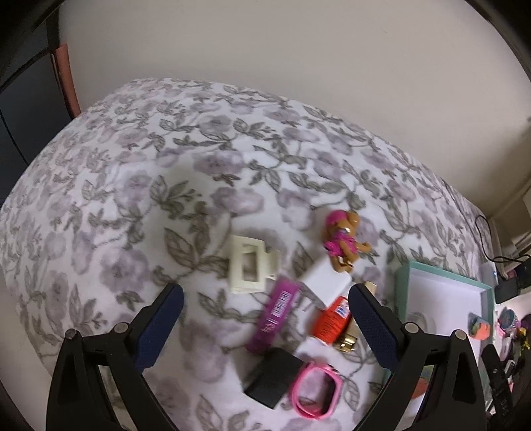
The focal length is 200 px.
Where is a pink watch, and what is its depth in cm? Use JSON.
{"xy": [315, 391], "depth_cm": 15.4}
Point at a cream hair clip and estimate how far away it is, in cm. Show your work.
Position in the image: (250, 268)
Endpoints: (252, 292), (255, 238)
Apparent size = sqrt((255 - 252)^2 + (292 - 238)^2) = 54 px
True size ≈ 5.3 cm
Depth = focal length * true size / apparent size = 200 * 5.3 / 54 = 19.6 cm
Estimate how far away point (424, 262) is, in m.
0.242
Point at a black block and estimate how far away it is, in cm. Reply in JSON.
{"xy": [274, 378], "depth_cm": 13.0}
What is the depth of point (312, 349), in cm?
17.7
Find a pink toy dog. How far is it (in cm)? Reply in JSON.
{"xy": [342, 240], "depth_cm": 19.2}
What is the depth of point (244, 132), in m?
0.328
